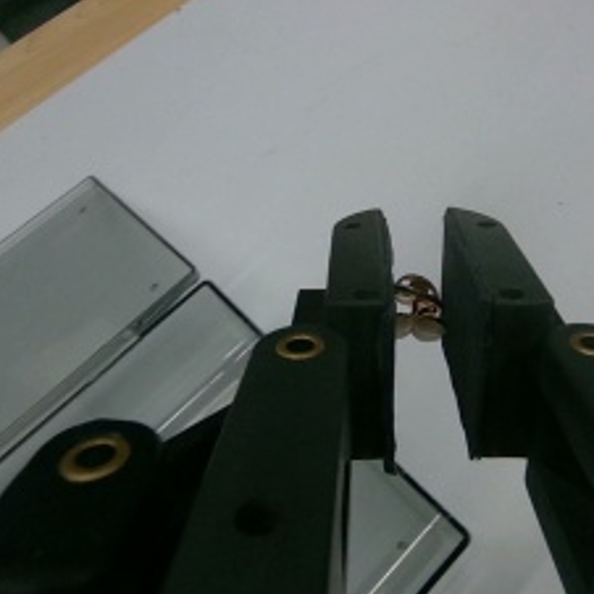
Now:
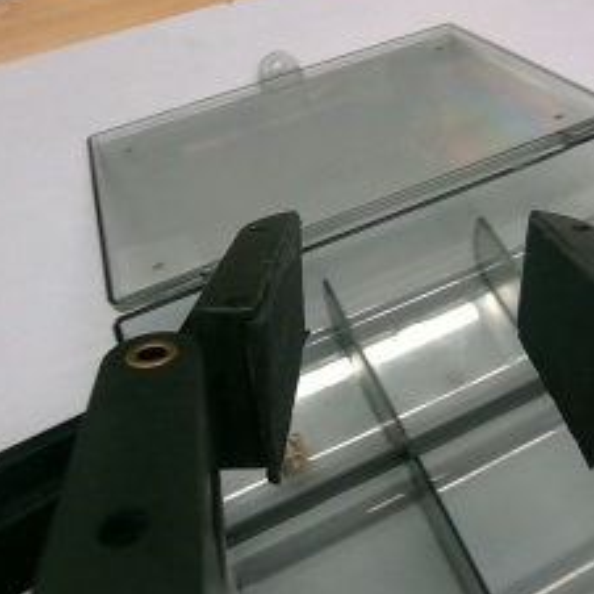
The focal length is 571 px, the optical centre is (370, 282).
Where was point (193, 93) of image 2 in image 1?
out of view
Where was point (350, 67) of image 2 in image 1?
[3, 256]
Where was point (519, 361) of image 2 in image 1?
hidden
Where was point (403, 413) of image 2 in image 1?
out of view
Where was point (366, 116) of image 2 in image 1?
[22, 310]
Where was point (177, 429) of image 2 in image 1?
on the gripper
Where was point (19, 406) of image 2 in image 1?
out of view
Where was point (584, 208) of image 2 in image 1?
[228, 348]
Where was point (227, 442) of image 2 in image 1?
on the gripper
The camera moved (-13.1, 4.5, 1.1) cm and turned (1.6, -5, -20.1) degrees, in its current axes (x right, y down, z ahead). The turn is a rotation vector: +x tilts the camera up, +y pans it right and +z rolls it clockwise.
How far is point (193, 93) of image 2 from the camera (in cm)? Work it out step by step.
Match in image 1: out of view, so can't triangulate
Estimated depth ≈ 27.3 cm
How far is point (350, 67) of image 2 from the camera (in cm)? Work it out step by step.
Match in image 1: (3, 256)
Lens distortion: small
With the camera's turn undone = (3, 256) rotated by (-1.6, 5, 20.1) degrees = (97, 163)
Disparity in x = 97 - 350 = -253 px
Pixels from centre = 97 - 370 = -273 px
Depth = (focal length × move right - pixels from centre × move ahead) / disparity = (571 × (-13.1) - (-273) × 1.1) / (-253) = (-7480.1 - (-300.3)) / (-253) = -7179.8 / (-253) = 28.4 cm
